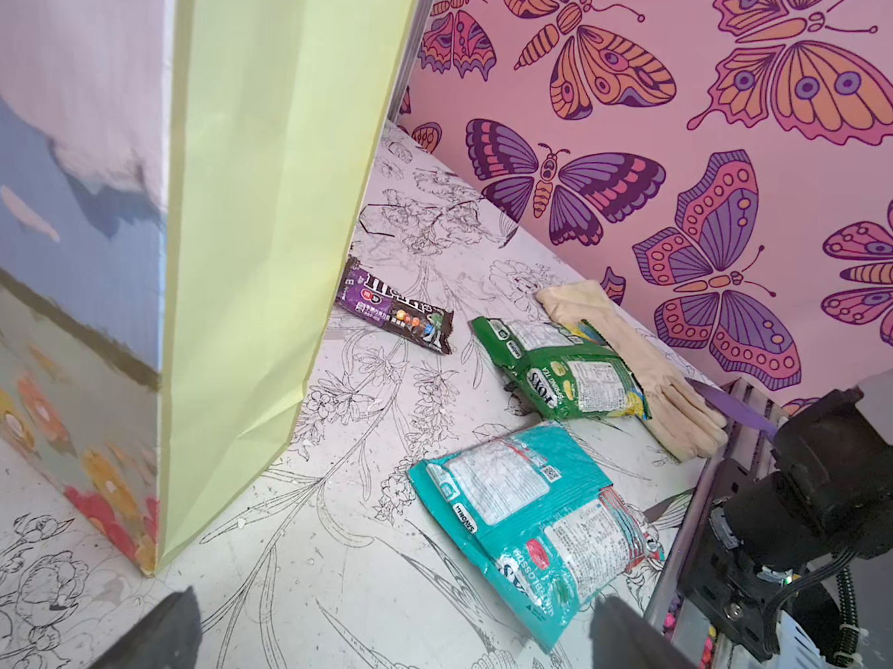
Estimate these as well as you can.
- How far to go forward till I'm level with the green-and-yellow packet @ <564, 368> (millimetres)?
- 310 mm in the pointing direction.
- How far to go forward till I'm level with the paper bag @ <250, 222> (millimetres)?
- 75 mm in the pointing direction.
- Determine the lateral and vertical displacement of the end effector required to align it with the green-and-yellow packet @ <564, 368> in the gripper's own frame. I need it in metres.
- Move the gripper 0.158 m right and 0.099 m down.
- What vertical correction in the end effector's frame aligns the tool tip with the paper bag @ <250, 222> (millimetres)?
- In gripper coordinates, the vertical correction needed to align with the paper bag @ <250, 222> is 65 mm up.
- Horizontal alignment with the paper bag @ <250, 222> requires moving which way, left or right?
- left
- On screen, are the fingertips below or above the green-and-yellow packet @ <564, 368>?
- In the image, the fingertips are below the green-and-yellow packet @ <564, 368>.
